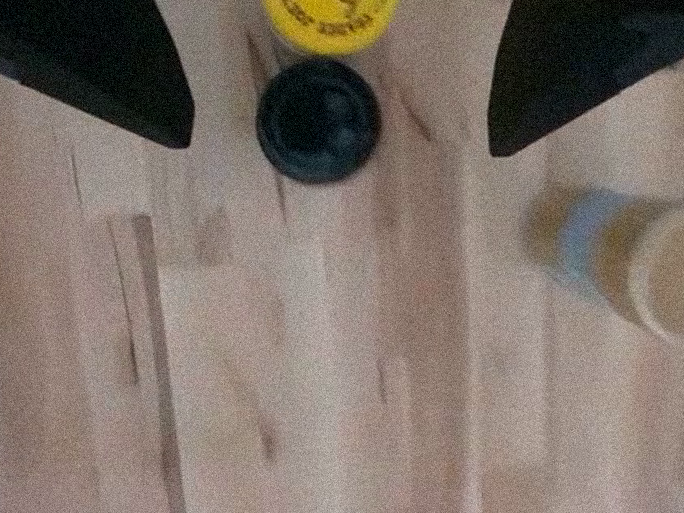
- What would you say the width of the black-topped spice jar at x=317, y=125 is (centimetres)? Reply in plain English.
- Side to side, the width of the black-topped spice jar at x=317, y=125 is about 4.4 centimetres.
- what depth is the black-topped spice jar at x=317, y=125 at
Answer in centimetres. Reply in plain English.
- The depth of the black-topped spice jar at x=317, y=125 is 18.2 centimetres.
